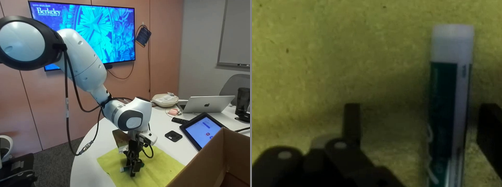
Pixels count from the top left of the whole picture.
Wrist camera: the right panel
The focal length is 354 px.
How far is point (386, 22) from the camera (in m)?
0.165
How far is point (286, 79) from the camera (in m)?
0.172
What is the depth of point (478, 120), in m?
0.167
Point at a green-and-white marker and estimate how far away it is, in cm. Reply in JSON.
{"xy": [445, 106], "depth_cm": 16.0}
